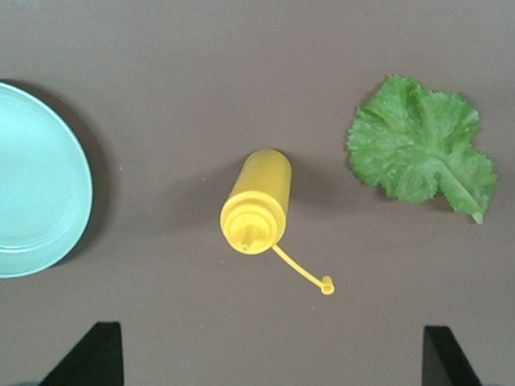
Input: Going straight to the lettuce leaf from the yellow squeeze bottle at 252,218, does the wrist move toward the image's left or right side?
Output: Right.
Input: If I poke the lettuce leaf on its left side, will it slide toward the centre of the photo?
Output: No.
